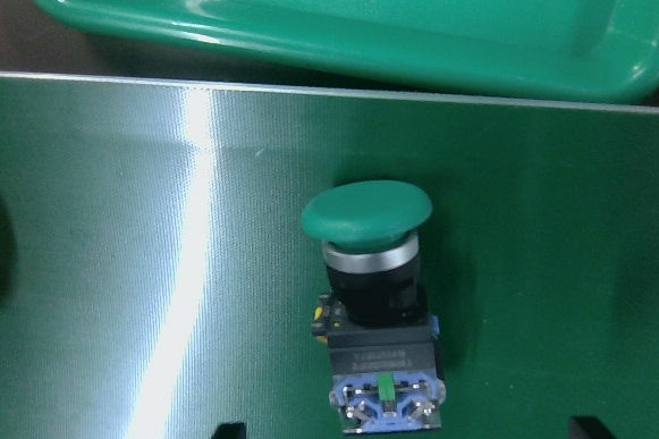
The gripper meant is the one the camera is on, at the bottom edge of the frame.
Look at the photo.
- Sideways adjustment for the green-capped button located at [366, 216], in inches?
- It's 0.4 inches left.
